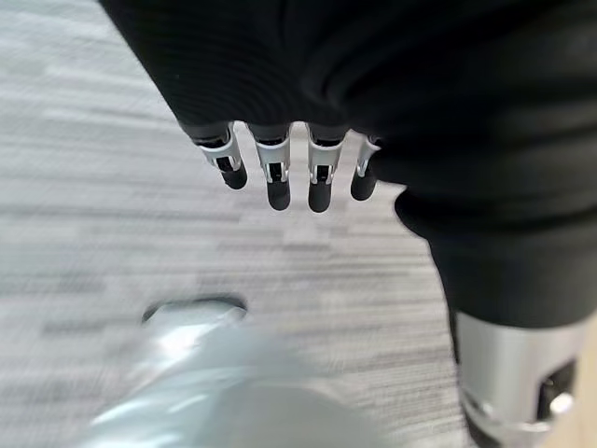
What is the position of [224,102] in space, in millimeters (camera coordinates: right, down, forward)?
(-19, -33, 69)

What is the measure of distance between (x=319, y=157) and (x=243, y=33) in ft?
0.321

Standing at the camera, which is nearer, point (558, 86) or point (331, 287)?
point (558, 86)

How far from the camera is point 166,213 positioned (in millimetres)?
552

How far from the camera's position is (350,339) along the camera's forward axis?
1.961ft

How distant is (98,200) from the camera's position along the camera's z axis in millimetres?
522

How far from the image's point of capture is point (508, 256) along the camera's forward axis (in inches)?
1.95

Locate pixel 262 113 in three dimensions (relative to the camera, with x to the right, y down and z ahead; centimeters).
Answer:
(-1.0, -3.1, 7.2)

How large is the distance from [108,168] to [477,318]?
0.636 meters

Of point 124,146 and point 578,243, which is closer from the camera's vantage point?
point 578,243

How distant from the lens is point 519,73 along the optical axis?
39 mm

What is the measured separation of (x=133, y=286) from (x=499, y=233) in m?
0.583

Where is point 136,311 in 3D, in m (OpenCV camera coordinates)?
(-0.296, 0.124, 0.515)

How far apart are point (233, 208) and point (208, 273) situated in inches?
5.25

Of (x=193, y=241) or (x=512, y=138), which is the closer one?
(x=512, y=138)

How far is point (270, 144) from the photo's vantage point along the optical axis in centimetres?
14.3

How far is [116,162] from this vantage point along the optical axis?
21.31 inches

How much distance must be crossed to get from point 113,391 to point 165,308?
5.95 inches

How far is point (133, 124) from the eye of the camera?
22.22 inches

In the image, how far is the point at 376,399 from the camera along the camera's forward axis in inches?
23.51

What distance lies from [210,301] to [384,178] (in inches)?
20.79

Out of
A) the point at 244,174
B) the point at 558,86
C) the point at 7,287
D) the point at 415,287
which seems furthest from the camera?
the point at 415,287

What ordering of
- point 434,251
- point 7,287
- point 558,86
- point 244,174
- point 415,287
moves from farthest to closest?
point 415,287
point 7,287
point 244,174
point 434,251
point 558,86
